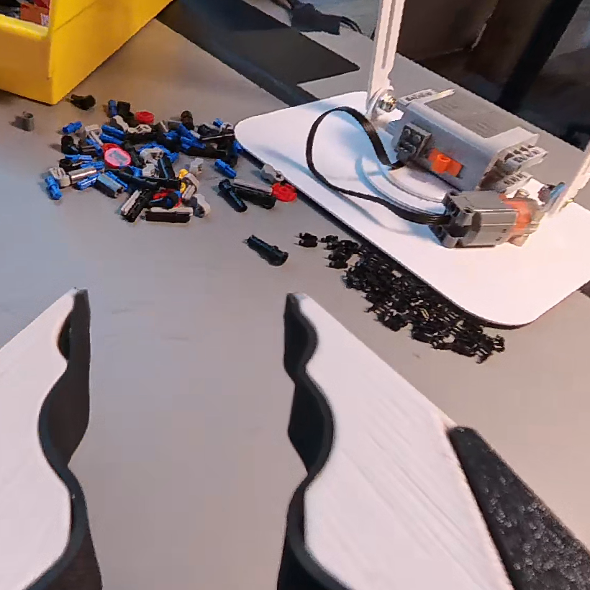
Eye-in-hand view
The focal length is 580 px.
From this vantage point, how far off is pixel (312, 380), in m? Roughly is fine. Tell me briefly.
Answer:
Pixel (312, 380) has a depth from the camera of 0.10 meters.
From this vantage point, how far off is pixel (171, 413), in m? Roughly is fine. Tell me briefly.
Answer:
Pixel (171, 413) has a depth from the camera of 0.22 meters.
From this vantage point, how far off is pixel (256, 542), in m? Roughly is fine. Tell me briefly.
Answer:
Pixel (256, 542) has a depth from the camera of 0.19 meters.
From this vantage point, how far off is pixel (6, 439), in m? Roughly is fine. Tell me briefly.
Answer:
Pixel (6, 439) has a depth from the camera of 0.08 meters.
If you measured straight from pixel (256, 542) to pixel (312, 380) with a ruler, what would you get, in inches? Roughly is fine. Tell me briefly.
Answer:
Pixel (256, 542) and pixel (312, 380) sit about 5 inches from each other.
